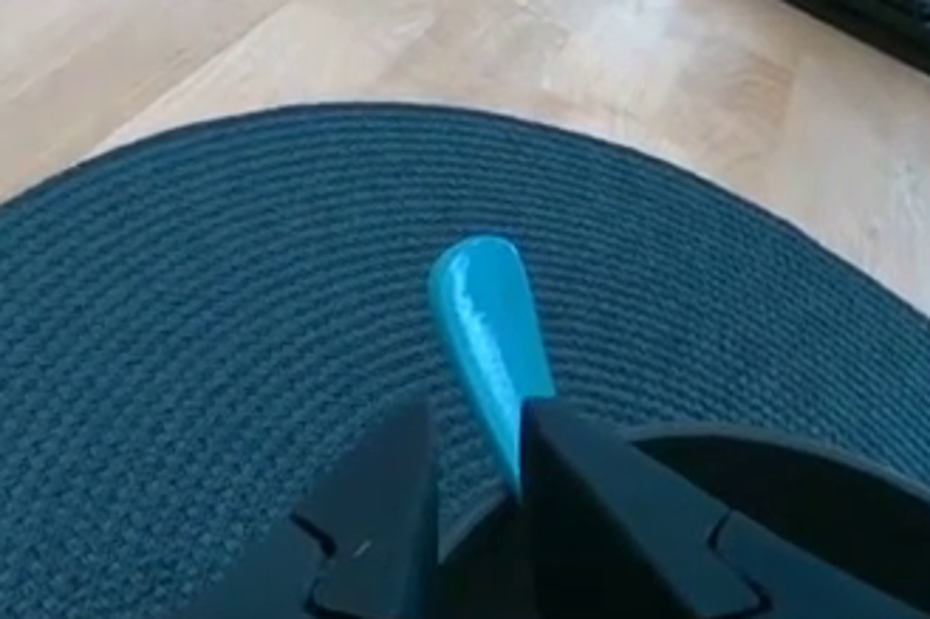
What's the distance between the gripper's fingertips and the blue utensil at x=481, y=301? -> About 25mm
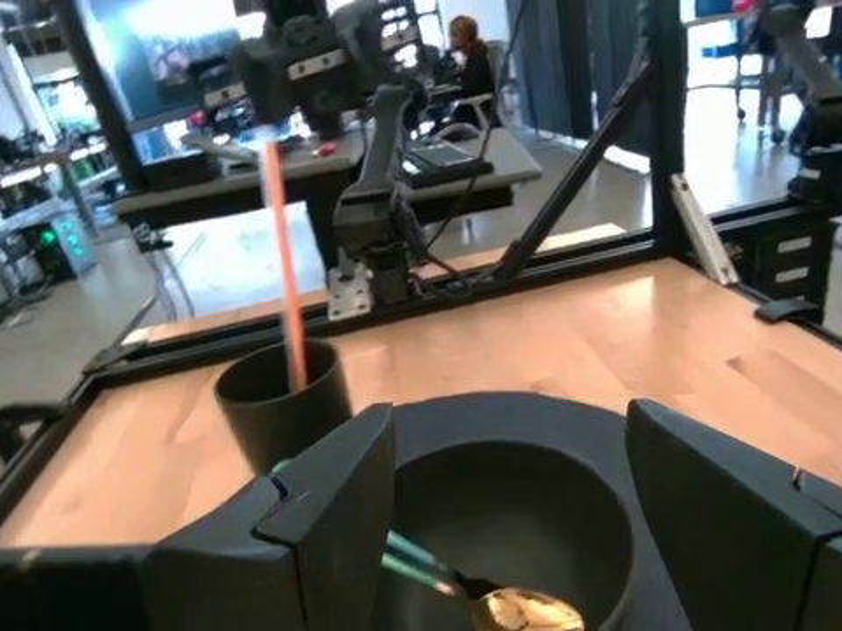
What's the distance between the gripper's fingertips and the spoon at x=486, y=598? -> About 218mm
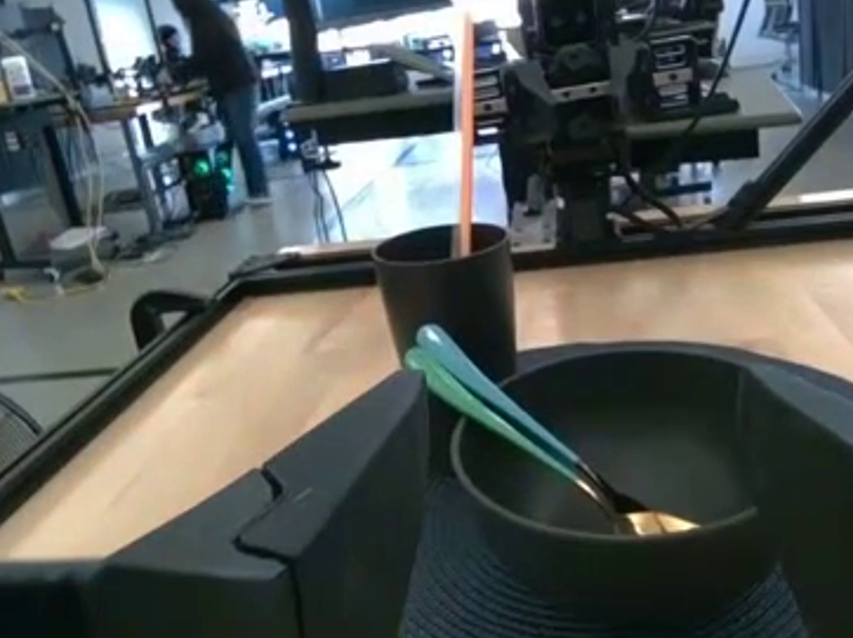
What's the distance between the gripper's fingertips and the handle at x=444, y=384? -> About 247mm
